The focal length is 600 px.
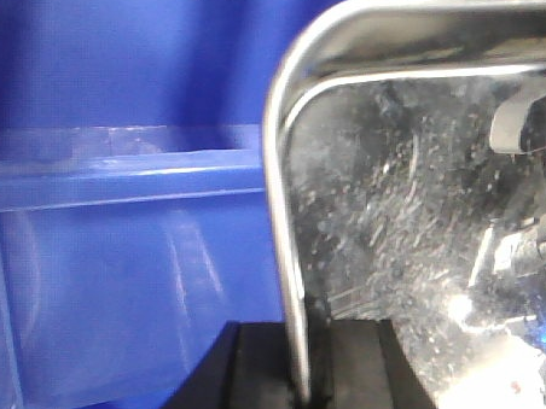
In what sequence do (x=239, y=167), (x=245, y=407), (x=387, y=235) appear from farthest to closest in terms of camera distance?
(x=239, y=167) → (x=387, y=235) → (x=245, y=407)

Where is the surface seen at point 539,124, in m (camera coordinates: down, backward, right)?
(-0.023, -0.167, 0.076)

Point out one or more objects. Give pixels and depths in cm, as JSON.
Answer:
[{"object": "silver tray", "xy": [408, 188], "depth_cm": 15.4}]

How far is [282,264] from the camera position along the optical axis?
11.7cm

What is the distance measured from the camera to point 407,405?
84 millimetres

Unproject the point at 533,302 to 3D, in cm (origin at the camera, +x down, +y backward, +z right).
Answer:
(2.7, -16.3, 7.1)

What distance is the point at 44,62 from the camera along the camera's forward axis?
0.53 meters

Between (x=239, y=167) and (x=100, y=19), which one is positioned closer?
(x=239, y=167)

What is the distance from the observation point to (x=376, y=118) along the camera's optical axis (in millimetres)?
152

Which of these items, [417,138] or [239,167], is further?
[239,167]

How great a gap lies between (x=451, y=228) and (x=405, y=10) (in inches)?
2.29

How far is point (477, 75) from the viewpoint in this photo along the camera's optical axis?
0.16m

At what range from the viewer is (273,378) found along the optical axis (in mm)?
96

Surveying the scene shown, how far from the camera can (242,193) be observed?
1.023ft

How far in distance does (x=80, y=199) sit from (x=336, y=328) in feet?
0.66

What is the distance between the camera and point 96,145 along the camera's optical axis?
0.56 meters

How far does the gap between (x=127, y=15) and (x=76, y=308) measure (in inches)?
12.19

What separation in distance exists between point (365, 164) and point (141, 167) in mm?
160
